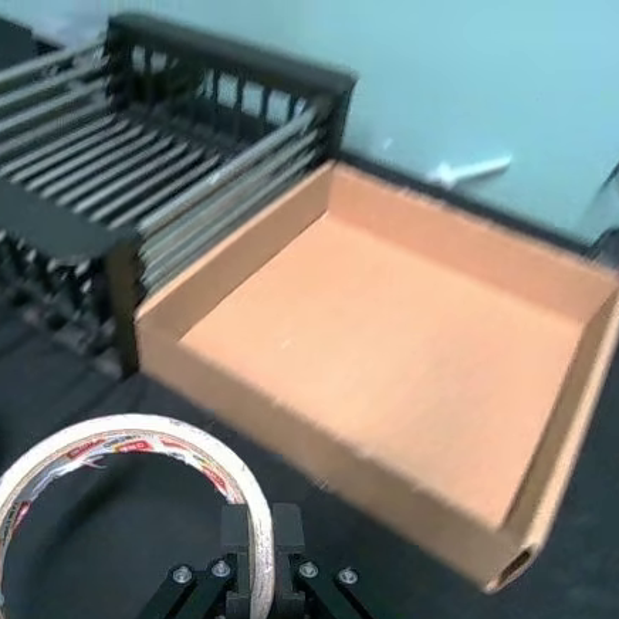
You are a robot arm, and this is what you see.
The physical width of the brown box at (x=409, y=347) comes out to 20 cm.
